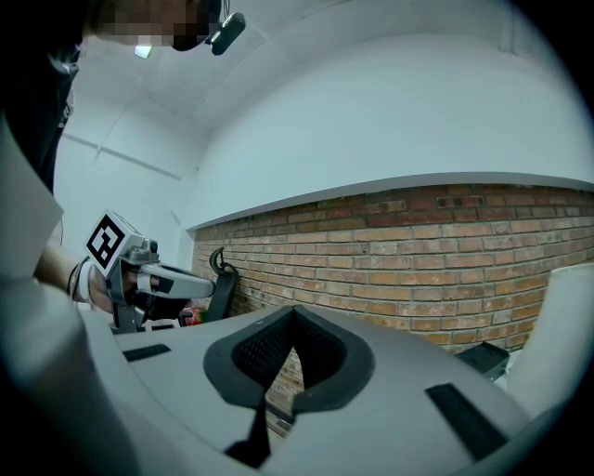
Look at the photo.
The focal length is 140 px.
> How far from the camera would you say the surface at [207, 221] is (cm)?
About 118.2 cm.
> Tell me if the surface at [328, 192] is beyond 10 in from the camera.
Yes.
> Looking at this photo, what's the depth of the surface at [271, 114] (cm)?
Around 94.6 cm.
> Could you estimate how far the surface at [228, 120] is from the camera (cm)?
About 162.7 cm from the camera.
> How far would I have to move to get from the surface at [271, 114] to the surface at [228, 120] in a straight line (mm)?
Roughly 1267 mm.
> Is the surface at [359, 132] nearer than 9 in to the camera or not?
No.
